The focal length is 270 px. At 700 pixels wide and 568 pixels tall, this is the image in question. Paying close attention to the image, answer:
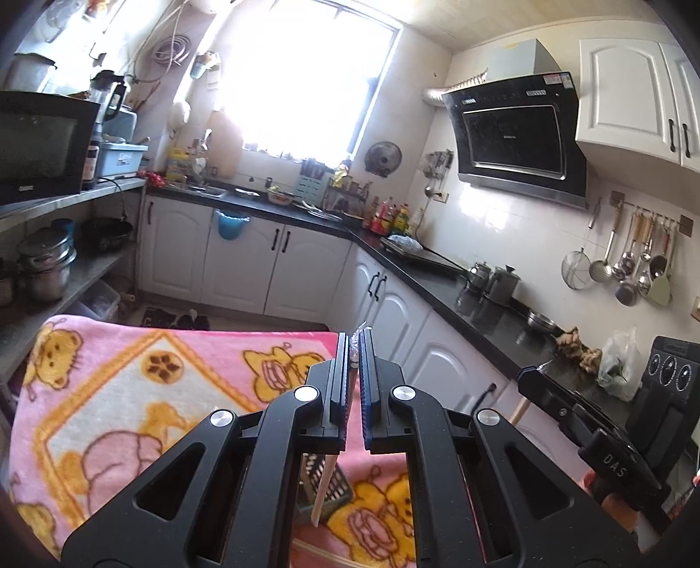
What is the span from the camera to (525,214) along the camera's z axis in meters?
1.124

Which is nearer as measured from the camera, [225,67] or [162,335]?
[162,335]

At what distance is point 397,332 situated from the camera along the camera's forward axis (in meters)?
1.042

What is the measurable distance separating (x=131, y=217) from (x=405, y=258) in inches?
58.31

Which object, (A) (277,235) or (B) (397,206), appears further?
(B) (397,206)

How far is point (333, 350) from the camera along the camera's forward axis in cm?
69.3

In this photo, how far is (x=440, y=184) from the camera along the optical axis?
70.50 inches

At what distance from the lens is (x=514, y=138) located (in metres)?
1.002

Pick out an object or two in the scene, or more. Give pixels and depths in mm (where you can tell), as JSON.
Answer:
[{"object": "pink bear blanket", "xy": [131, 393], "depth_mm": 314}, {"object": "dark mesh basket", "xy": [337, 490]}]

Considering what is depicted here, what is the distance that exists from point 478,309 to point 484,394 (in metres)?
0.363

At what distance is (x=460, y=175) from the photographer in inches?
58.53

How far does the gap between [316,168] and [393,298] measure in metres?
1.256

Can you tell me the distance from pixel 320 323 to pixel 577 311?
1.475 metres

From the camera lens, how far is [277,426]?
6.4 centimetres

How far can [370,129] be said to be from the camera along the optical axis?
1.878m

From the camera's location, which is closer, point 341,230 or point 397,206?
point 341,230

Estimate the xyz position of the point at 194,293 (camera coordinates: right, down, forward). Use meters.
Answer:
(-0.916, 0.089, 1.415)

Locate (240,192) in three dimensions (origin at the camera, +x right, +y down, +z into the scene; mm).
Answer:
(-714, -566, 1615)
